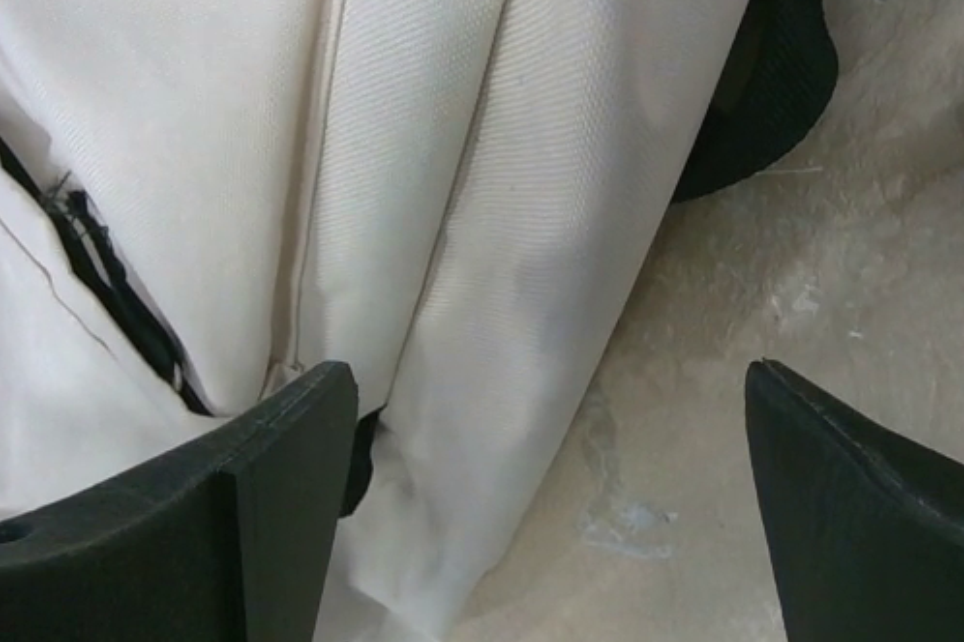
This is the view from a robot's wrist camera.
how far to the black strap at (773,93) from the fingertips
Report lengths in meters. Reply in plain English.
The black strap at (773,93) sits 0.066 m from the gripper's fingertips.
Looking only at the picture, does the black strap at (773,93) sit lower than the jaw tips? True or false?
False.
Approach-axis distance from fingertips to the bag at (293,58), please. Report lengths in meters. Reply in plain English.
The forward offset of the bag at (293,58) from the gripper's fingertips along the gripper's pointing direction is 0.052 m.
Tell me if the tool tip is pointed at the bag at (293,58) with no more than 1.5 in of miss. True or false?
False
